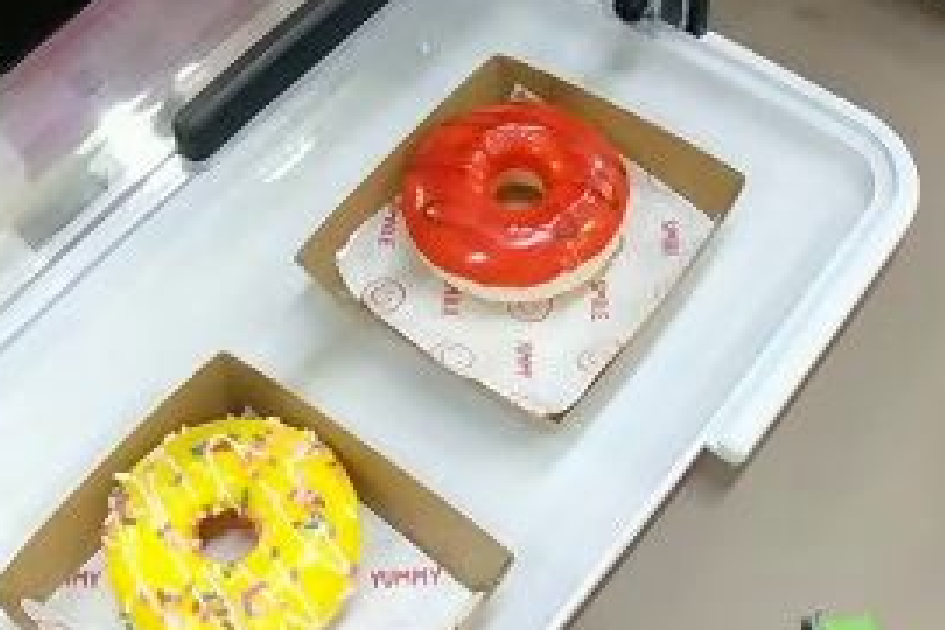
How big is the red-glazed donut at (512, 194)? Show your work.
Actual size ≈ 9.0 cm
Edge pixels: (404, 201), (628, 201)
Apparent size = 628 − 404 = 224 px
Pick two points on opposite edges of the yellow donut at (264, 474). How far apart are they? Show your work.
Actual size ≈ 9.2 cm
Edge pixels: (112, 587), (353, 493)
Apparent size = √((353 − 112)² + (587 − 493)²) = 259 px
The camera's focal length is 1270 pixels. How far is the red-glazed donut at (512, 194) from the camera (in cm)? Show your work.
Distance = focal length × actual size / apparent size = 1270 × 9.0 / 224 = 51.0 cm
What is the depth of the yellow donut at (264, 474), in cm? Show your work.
Distance = focal length × actual size / apparent size = 1270 × 9.2 / 259 = 45.1 cm
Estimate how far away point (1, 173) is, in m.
0.34
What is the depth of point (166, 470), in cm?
44.7
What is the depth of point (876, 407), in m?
0.49
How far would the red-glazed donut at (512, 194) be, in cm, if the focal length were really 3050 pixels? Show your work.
Distance = focal length × actual size / apparent size = 3050 × 9.0 / 224 = 122.5 cm
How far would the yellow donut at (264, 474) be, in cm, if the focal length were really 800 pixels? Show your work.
Distance = focal length × actual size / apparent size = 800 × 9.2 / 259 = 28.4 cm
